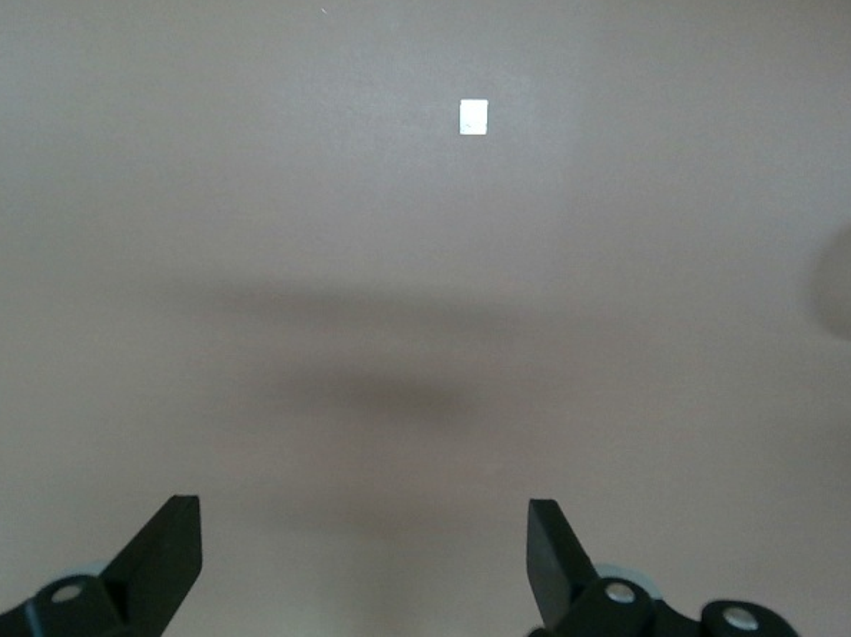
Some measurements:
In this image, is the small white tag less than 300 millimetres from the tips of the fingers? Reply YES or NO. NO.
